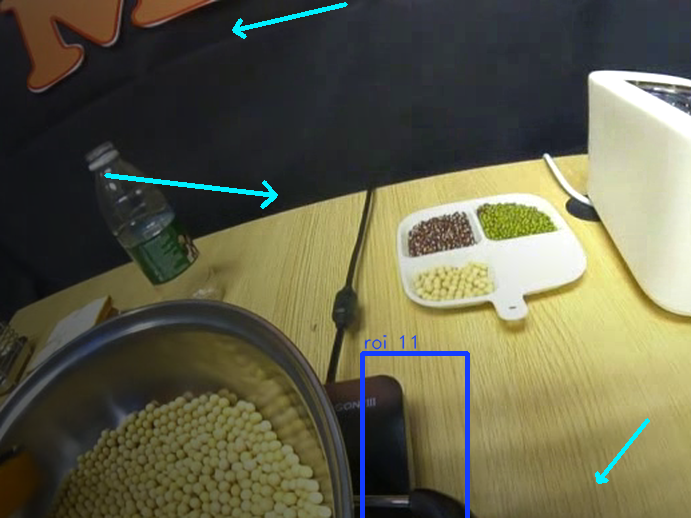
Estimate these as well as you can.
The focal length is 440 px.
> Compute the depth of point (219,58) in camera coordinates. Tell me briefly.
The camera sees point (219,58) at a depth of 52.0 cm.
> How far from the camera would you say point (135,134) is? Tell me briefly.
From the lens, point (135,134) is about 59.6 cm away.
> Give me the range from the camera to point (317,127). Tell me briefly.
The camera is separated from point (317,127) by 59.7 cm.
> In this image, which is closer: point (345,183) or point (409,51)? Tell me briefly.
Between point (345,183) and point (409,51), the one that comes first in depth is point (409,51).
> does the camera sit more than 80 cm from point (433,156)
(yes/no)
no
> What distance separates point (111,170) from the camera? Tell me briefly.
The distance between the lens and point (111,170) is 35.8 cm.
